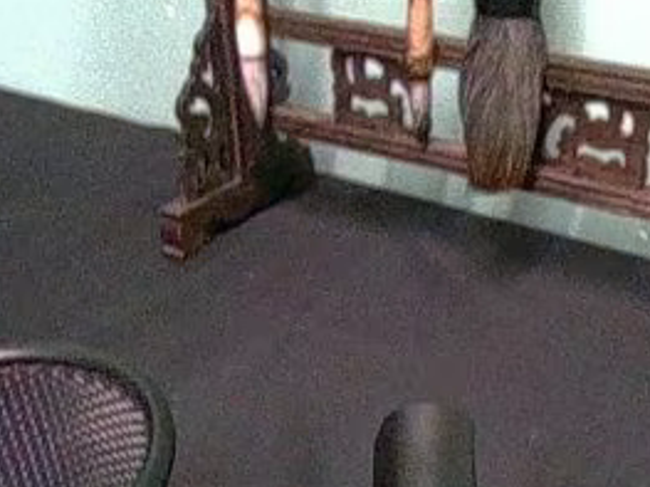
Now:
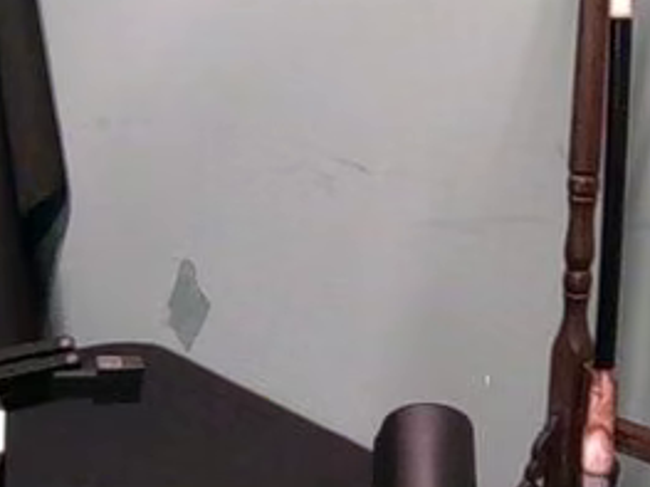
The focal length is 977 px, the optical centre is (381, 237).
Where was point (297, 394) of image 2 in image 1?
out of view
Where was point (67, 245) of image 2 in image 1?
out of view
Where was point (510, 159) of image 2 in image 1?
out of view
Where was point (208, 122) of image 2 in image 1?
out of view
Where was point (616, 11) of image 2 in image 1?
out of view
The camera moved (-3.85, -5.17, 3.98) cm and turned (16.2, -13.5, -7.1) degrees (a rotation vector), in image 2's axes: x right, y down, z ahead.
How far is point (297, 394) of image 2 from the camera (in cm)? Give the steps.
In image 1: out of view, so can't triangulate
Depth ~ 69.3 cm
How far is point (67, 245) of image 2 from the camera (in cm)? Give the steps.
In image 1: out of view, so can't triangulate
Depth ~ 97.1 cm
